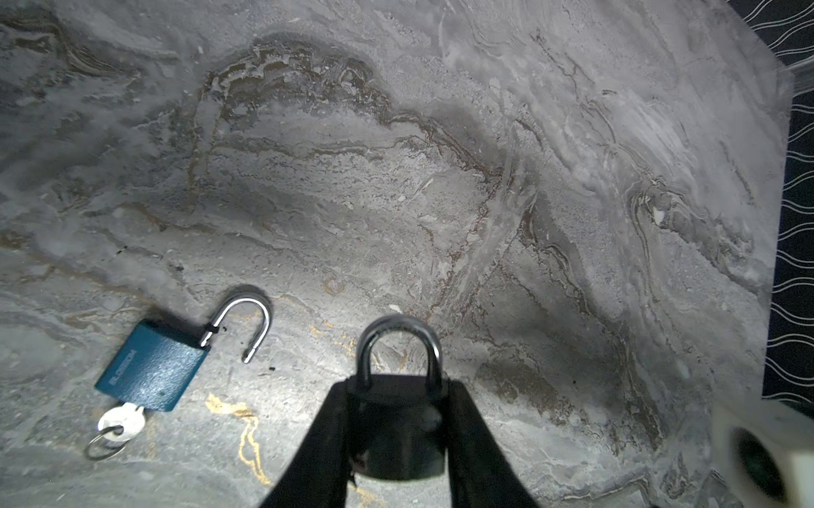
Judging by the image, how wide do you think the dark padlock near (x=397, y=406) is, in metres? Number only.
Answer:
0.029
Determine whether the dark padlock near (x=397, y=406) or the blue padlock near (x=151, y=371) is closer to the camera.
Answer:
dark padlock
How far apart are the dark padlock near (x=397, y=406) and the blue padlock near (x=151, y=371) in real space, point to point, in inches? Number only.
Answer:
5.9
